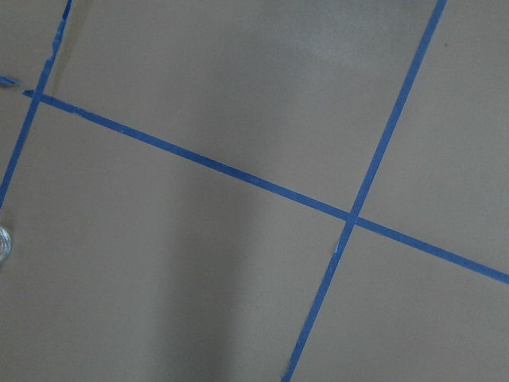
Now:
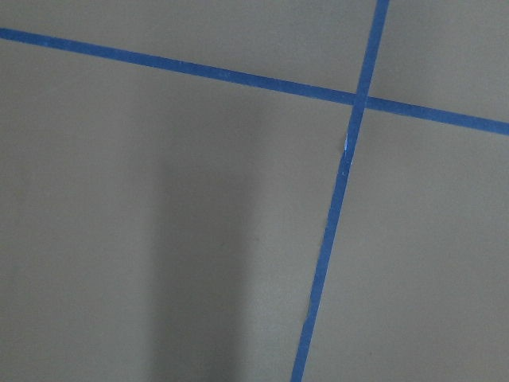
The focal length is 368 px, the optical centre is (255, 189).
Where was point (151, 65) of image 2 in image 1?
[200, 162]
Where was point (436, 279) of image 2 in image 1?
[388, 361]
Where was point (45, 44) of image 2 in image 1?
[121, 130]
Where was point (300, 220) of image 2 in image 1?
[292, 298]
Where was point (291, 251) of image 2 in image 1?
[282, 320]
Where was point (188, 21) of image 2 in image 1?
[234, 135]
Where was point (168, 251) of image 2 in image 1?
[186, 305]
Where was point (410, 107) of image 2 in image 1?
[388, 229]
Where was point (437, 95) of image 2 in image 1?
[409, 224]
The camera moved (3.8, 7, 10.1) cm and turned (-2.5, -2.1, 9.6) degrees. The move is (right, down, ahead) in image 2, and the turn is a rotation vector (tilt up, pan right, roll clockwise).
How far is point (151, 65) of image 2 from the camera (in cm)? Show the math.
Match in image 1: (200, 162)
Lens distortion: small
Without the rotation = (200, 162) rotated by (2.5, 2.1, -9.6) degrees = (208, 154)
Shift in y = 154 - 65 = 89 px
Pixels from centre = 154 - 189 = -35 px
Depth = (focal length * move down - pixels from centre * move ahead) / shift = (368 * 7 - (-35) * 10.1) / 89 = (2576 - (-353.5)) / 89 = 2929.5 / 89 = 32.9 cm
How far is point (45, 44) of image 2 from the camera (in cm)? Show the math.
Match in image 1: (121, 130)
Lens distortion: small
Without the rotation = (121, 130) rotated by (2.5, 2.1, -9.6) degrees = (126, 136)
Shift in y = 136 - 44 = 92 px
Pixels from centre = 136 - 189 = -53 px
Depth = (focal length * move down - pixels from centre * move ahead) / shift = (368 * 7 - (-53) * 10.1) / 92 = (2576 - (-535.3)) / 92 = 3111.3 / 92 = 33.8 cm
